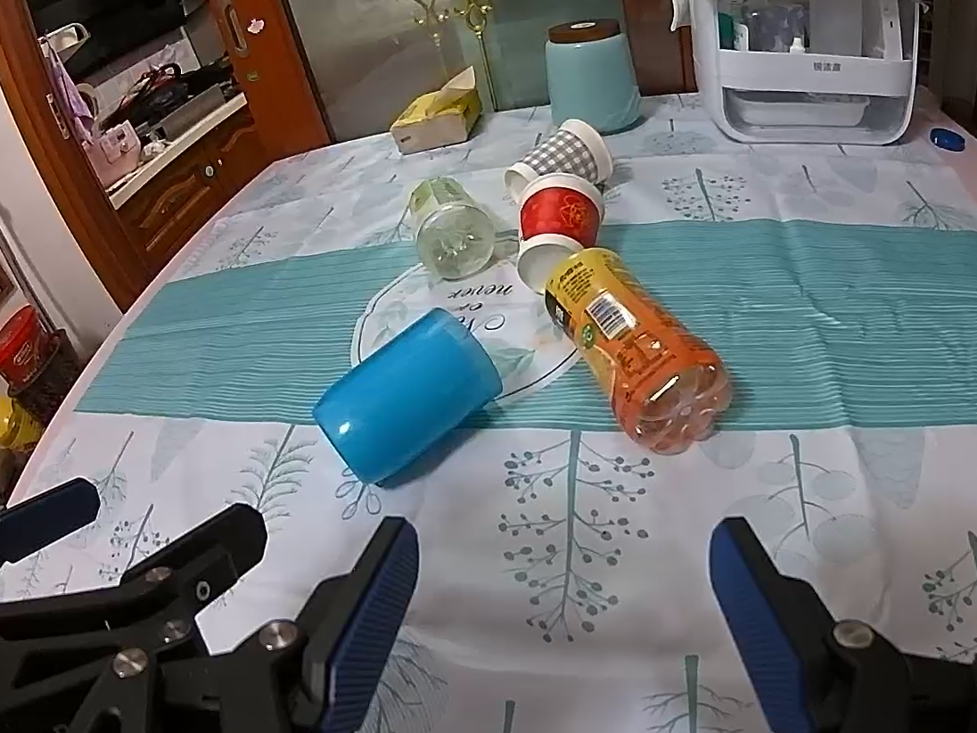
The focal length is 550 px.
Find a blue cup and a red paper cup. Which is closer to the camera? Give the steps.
Blue cup: pixel (430, 377), depth ~ 29.8 cm
Red paper cup: pixel (559, 204), depth ~ 38.7 cm
Depths: 29.8 < 38.7
Answer: blue cup
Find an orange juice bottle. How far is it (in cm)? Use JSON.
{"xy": [662, 382], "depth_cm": 26.0}
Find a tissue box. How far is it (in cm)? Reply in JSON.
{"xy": [435, 119], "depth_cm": 64.5}
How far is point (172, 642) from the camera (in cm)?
7.5
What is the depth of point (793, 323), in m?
0.351
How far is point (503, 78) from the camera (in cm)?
74.3
